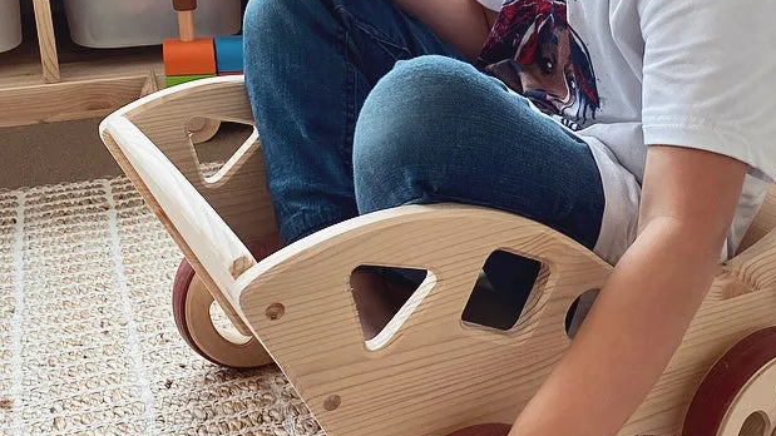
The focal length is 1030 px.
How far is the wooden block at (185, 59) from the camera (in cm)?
133.8
